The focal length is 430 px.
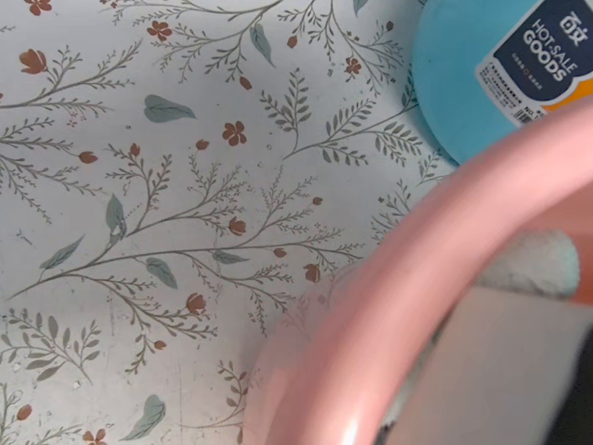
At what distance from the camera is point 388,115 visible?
0.338 m

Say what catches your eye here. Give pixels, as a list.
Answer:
- cloth (529, 263)

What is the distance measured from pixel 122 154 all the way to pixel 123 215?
0.120 ft

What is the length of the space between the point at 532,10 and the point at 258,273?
0.629 ft

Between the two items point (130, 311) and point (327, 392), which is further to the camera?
point (130, 311)

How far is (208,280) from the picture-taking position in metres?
0.261

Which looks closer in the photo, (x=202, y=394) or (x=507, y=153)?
(x=507, y=153)

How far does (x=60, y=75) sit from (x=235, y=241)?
143 millimetres

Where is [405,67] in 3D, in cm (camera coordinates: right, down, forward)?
(8.2, -10.8, 35.7)

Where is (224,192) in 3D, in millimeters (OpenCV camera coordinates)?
(-47, -17, 281)

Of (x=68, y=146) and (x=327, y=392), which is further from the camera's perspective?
(x=68, y=146)

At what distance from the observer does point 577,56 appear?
0.757 feet

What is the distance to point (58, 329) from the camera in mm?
228

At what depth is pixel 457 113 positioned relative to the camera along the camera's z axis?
0.304 metres

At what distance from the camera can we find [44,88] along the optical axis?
269 mm

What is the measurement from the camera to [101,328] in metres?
0.235

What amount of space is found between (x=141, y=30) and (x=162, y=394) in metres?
0.219

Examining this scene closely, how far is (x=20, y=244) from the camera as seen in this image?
237 mm
